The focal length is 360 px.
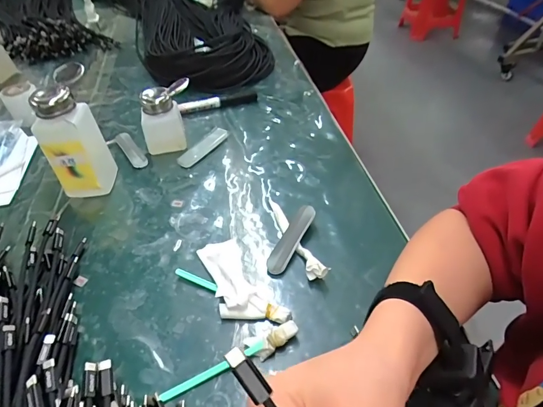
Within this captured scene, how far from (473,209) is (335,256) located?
0.13m

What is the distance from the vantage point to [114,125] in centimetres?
55.9

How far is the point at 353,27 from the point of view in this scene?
131.4cm

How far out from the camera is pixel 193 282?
0.35m

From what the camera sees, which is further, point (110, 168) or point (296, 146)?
point (296, 146)

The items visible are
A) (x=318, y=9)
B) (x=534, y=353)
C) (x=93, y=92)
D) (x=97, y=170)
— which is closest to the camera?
(x=534, y=353)

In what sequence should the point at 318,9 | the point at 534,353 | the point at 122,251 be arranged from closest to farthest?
the point at 534,353, the point at 122,251, the point at 318,9

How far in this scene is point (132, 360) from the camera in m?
0.30

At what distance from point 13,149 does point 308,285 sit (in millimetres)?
457

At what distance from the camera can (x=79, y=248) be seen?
1.250 feet

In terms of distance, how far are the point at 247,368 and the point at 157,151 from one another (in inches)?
15.30

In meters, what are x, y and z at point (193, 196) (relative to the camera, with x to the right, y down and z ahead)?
(-0.095, -0.009, 0.437)

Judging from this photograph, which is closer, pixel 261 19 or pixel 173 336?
pixel 173 336

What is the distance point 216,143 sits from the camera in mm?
509

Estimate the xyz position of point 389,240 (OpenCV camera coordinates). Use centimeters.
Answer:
(12.5, 3.9, 38.1)

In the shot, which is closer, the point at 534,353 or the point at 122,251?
the point at 534,353

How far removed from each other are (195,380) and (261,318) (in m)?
0.07

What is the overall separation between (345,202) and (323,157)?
9.0cm

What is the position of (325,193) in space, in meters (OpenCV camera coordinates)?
(0.066, -0.012, 0.436)

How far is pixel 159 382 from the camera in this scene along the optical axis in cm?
28.6

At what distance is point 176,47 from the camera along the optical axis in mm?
691

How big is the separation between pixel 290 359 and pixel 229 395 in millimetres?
56

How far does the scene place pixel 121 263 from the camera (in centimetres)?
37.1
